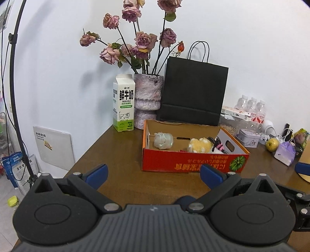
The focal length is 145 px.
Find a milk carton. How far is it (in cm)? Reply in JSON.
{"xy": [124, 103], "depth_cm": 55.0}
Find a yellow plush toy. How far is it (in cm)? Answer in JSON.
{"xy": [200, 145], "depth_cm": 42.4}
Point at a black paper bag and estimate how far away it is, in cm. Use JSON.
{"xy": [193, 91], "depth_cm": 55.1}
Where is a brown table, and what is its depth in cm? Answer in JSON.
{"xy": [120, 155], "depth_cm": 43.2}
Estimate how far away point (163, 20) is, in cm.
53.9
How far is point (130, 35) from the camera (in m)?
0.58
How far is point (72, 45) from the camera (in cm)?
61.7
